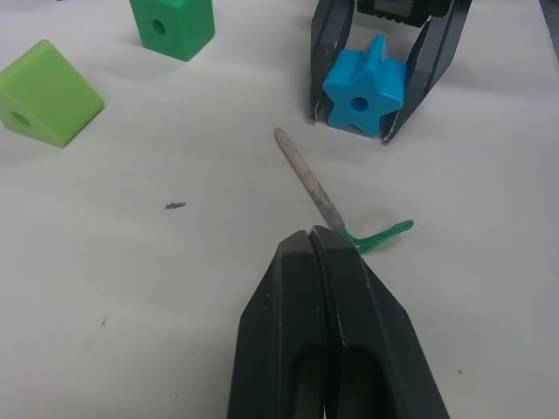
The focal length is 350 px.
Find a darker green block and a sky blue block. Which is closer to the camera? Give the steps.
Darker green block: pixel (175, 28), depth ≈ 16.4 cm
Sky blue block: pixel (363, 85), depth ≈ 13.4 cm
Compare the depths: 13.4 < 16.4
Closer to the camera: sky blue block
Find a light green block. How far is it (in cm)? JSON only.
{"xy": [49, 102], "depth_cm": 13.6}
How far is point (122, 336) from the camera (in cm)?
10.5
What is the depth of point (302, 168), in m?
0.138
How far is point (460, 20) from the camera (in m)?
0.141
